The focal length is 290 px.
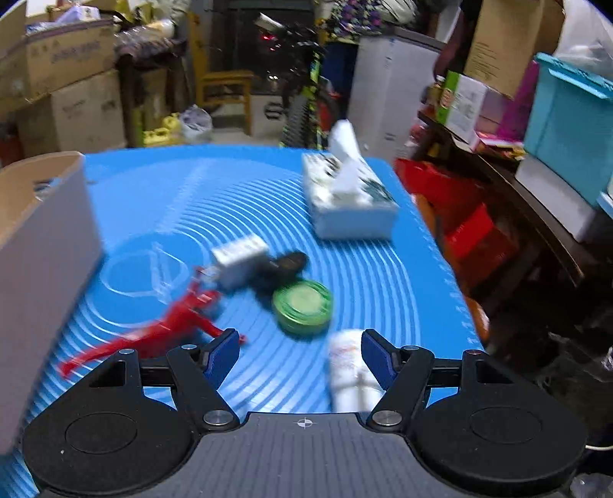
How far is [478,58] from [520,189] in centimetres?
52.9

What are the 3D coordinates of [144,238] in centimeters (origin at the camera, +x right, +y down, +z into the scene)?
(-19.1, -3.7, 29.7)

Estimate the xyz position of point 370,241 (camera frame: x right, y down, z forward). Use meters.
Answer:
(0.075, -0.033, 0.331)

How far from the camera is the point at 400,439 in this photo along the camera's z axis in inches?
1.98

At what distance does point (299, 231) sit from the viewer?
0.331 meters

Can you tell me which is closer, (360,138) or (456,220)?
(456,220)

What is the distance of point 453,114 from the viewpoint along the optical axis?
30.60 inches

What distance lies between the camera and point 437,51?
92.4 cm

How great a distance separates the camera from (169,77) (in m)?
1.266

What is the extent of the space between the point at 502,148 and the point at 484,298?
43.6cm

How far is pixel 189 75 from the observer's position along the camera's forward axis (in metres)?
1.460

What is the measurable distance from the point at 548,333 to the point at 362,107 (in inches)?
58.36

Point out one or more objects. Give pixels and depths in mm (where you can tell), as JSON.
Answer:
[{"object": "green round tin", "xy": [303, 307], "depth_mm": 231}, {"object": "clear round lid", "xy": [142, 272]}, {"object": "tissue box", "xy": [348, 204], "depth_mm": 292}, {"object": "blue mat", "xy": [230, 184], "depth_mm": 394}, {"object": "white tube", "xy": [349, 368], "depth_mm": 180}, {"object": "bin", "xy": [46, 238]}]

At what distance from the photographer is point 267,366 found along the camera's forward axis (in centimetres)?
20.9

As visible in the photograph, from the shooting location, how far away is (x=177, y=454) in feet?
0.140

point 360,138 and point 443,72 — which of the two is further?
point 360,138

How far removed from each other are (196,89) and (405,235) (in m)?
1.802
